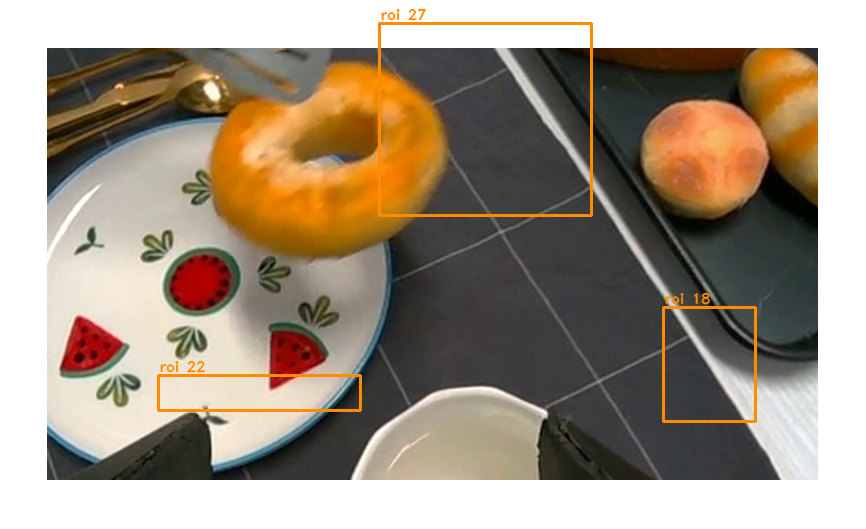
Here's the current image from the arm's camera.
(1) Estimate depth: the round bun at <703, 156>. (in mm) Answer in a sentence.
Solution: Relative to the camera, the round bun at <703, 156> sits at a depth of 360 mm.
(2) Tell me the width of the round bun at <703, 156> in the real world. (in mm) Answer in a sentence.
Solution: A gripper closing on the round bun at <703, 156> needs an opening of about 67 mm.
